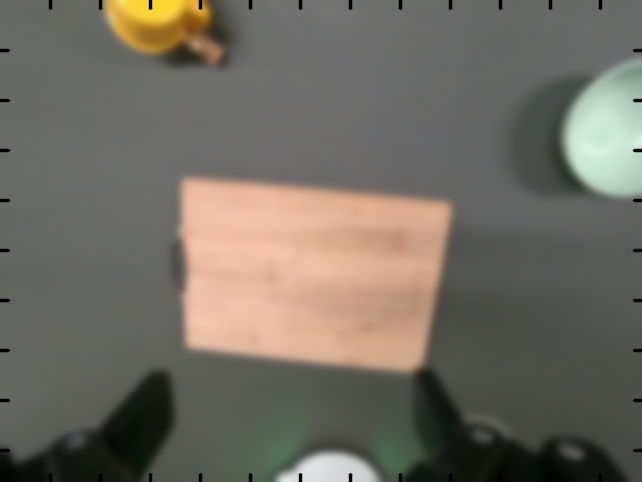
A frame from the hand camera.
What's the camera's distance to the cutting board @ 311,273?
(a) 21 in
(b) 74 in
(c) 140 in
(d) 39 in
a
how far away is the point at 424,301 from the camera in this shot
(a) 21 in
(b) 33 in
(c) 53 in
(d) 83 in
a
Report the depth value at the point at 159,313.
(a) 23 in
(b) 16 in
a
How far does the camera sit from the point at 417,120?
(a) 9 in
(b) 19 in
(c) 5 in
b
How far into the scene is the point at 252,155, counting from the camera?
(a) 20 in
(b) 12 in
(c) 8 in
a
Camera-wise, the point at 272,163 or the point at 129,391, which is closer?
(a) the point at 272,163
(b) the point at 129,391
a
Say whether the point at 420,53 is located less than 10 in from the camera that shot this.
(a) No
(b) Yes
a
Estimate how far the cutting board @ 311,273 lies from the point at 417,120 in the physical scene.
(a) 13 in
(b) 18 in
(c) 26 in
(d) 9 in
d
